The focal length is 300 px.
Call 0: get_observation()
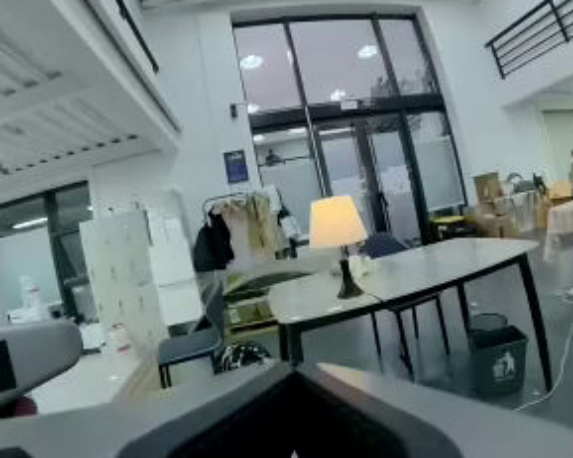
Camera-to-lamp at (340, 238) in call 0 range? 3.3 ft, roughly.
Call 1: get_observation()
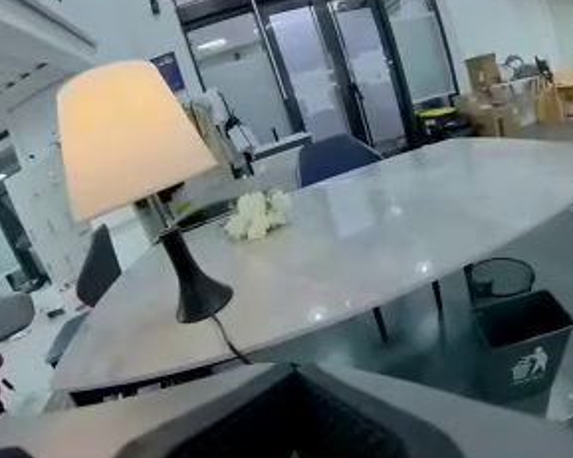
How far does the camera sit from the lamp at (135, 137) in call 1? It's about 1.0 ft away.
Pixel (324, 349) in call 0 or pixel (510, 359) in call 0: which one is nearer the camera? Pixel (510, 359) in call 0 is nearer the lens.
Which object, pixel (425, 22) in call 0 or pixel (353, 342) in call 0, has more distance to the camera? That would be pixel (425, 22) in call 0.
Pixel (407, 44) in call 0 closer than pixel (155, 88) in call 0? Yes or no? No.
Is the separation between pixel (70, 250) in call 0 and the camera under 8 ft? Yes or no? No.
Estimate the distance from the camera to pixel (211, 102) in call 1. I'd say 9.7 ft.
